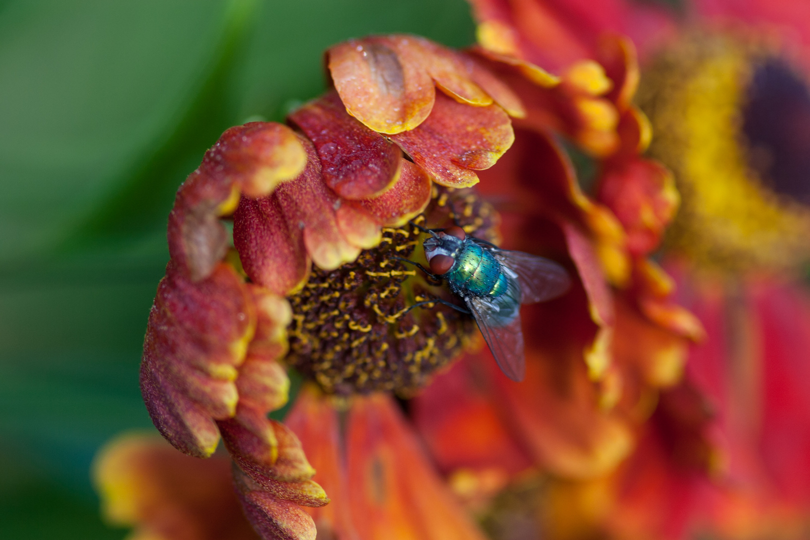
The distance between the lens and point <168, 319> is 2.7 in.
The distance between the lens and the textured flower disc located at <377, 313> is 3.2 in.
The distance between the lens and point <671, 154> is 4.3 in.
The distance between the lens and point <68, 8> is 4.2 in.
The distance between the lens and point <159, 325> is 2.7 in.
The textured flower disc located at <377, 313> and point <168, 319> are 0.6 in apart.
